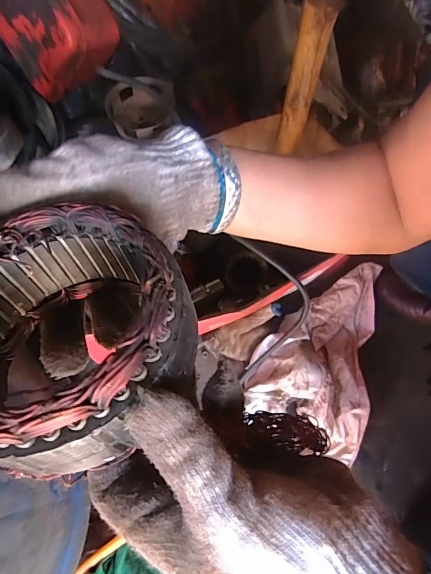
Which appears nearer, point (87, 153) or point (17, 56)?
point (87, 153)

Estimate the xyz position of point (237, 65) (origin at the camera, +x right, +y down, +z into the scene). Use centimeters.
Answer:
(4.1, -34.6, 66.1)

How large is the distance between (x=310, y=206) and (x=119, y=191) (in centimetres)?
14.4

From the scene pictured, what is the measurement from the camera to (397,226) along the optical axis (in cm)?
32.1

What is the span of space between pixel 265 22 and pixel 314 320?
48.4 centimetres

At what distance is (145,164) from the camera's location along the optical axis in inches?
8.68

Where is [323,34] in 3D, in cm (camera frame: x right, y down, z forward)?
(10.8, -23.8, 39.8)

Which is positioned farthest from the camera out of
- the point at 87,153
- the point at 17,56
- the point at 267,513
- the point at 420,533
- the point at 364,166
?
the point at 17,56

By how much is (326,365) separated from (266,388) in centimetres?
9.5

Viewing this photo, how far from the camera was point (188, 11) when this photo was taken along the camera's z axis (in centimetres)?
70.9

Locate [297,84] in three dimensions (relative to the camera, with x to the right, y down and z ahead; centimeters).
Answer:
(9.2, -21.2, 44.1)

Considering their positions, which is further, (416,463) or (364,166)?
(416,463)

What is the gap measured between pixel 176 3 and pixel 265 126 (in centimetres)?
29.4

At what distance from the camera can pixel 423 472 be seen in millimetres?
523

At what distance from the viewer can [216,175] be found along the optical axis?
0.245 metres

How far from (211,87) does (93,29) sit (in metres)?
0.186

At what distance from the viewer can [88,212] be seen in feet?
0.615

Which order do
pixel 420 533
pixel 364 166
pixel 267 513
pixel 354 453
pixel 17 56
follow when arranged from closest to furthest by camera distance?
pixel 267 513 → pixel 364 166 → pixel 420 533 → pixel 354 453 → pixel 17 56

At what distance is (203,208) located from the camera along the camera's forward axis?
0.844ft

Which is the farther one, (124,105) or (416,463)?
(124,105)

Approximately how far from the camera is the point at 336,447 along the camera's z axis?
517 millimetres

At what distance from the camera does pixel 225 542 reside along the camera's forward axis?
13.1cm

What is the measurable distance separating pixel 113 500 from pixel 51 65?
583 mm
